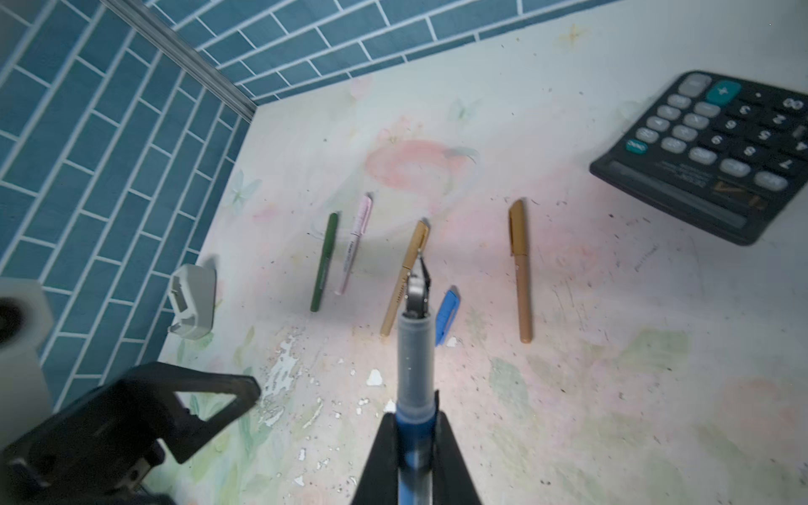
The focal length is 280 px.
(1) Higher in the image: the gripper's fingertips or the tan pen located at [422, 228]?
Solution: the tan pen located at [422, 228]
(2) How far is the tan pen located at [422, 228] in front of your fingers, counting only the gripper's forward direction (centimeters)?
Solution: 27 cm
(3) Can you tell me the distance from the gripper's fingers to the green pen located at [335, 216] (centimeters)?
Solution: 37 cm
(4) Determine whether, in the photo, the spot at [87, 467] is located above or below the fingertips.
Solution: below
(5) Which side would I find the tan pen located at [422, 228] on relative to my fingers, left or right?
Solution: right
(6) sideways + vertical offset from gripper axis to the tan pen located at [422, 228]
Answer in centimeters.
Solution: 2 cm to the right, 3 cm down
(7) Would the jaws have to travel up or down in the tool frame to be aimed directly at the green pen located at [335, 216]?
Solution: down
